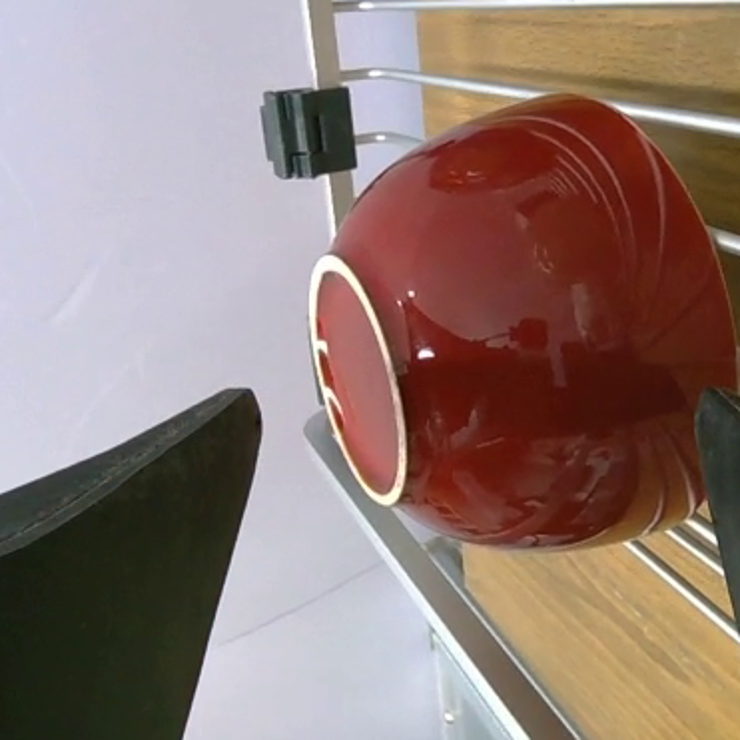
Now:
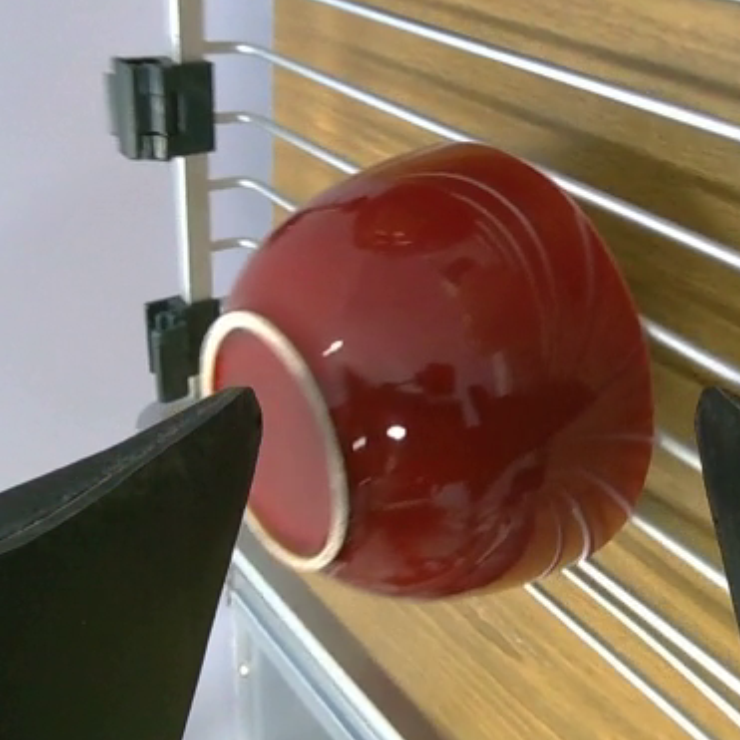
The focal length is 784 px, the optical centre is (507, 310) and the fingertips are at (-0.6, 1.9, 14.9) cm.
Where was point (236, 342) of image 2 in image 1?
[328, 287]
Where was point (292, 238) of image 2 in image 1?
[378, 187]
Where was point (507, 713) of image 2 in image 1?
out of view
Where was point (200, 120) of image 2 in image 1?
[341, 140]
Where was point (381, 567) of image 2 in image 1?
[460, 511]
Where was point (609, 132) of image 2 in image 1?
[700, 77]
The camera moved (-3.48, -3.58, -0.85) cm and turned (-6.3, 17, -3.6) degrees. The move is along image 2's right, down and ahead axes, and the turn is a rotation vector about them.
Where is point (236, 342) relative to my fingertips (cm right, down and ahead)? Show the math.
Same point in image 1: (328, 287)
Lens distortion: small
Corrected for the turn = (328, 287) rotated by (6.3, -17, 3.6) degrees = (58, 170)
Shift in x = 58 - 236 = -178 px
Pixels from centre = 58 - 507 = -449 px
Depth = (focal length × move right - pixels from centre × move ahead) / shift = (784 × (-3.48) - (-449) × (-0.85)) / (-178) = (-2728.32 - 381.65) / (-178) = -3109.97 / (-178) = 17.5 cm
Right of the camera = (x - centre x) × depth / focal length = (236 - 507) × 17.5 / 784 = -6.0 cm
Down from the camera = (y - centre y) × depth / focal length = (342 - 310) × 17.5 / 784 = 0.7 cm
From the fingertips = (right, down, depth) - fingertips = (-6.0, 0.7, 17.5) - (-0.6, 1.9, 14.9) = (-5.4, -1.2, 2.6) cm
If I closed now, would that point be between the fingertips? no
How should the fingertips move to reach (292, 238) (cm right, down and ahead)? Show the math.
Same point in image 1: (378, 187)
Lens distortion: small
Corrected for the turn = (378, 187) rotated by (6.3, -17, 3.6) degrees = (124, 62)
Shift in y = 62 - 238 = -176 px
Pixels from centre = 62 - 310 = -248 px
Depth = (focal length × move down - pixels from centre × move ahead) / shift = (784 × (-3.58) - (-248) × (-0.85)) / (-176) = (-2806.72 - 210.8) / (-176) = -3017.52 / (-176) = 17.1 cm
Right of the camera = (x - centre x) × depth / focal length = (292 - 507) × 17.1 / 784 = -4.7 cm
Down from the camera = (y - centre y) × depth / focal length = (238 - 310) × 17.1 / 784 = -1.6 cm
From the fingertips = (right, down, depth) - fingertips = (-4.7, -1.6, 17.1) - (-0.6, 1.9, 14.9) = (-4.1, -3.5, 2.2) cm
If I closed now, would that point be between the fingertips? no
